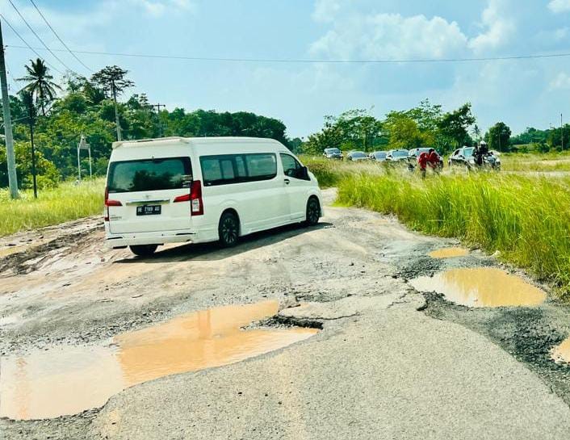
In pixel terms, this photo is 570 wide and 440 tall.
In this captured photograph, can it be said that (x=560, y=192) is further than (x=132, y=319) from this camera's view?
Yes

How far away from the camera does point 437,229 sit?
1277 centimetres

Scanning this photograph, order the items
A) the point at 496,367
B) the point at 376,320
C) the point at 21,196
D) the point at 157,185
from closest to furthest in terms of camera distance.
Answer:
the point at 496,367 < the point at 376,320 < the point at 157,185 < the point at 21,196

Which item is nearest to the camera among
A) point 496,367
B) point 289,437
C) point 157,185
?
point 289,437

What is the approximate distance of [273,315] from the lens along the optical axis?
725 centimetres

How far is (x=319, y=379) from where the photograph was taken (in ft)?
16.2

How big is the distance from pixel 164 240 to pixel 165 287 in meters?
2.82

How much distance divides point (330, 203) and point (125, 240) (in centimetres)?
1078

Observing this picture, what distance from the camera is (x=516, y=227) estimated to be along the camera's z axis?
967 cm

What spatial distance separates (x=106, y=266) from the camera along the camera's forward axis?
11836 millimetres

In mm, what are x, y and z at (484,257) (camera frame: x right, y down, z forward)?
(2985, 557, 9859)

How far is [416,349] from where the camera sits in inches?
217

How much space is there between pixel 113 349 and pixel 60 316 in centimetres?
178

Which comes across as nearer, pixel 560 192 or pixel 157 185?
pixel 560 192

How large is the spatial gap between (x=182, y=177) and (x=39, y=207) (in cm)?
1354

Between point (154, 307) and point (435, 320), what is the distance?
11.1 feet

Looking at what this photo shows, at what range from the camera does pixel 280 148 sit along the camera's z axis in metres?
14.7

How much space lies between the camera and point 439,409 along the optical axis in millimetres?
4285

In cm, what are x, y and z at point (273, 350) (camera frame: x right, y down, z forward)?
(-11, 118, 593)

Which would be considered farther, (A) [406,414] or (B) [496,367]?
(B) [496,367]

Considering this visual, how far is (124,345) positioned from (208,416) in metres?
2.37

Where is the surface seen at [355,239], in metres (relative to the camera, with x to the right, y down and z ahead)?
(1.35, 0.37, 12.53)

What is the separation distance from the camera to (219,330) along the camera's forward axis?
688cm
